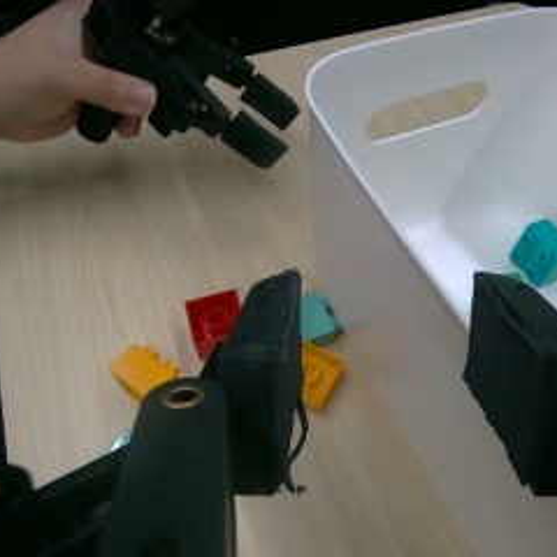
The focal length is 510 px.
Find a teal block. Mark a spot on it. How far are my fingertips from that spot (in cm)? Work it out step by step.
Where the fingertips would meet: pixel (382, 307), depth ≈ 11.2 cm
Teal block: pixel (316, 319), depth ≈ 30.8 cm
Forward = object depth − fingertip depth = 30.8 − 11.2 = 19.6 cm
Right of the fingertips ≈ -2.5 cm
Down from the fingertips ≈ 1.9 cm
Straight-line distance = √(forward² + right² + down²) = √(19.6² + (-2.5)² + 1.9²) = 19.8 cm
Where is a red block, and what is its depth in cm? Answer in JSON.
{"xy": [212, 309], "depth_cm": 30.0}
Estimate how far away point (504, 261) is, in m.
0.355
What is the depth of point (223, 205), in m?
0.382
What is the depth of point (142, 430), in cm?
6.1
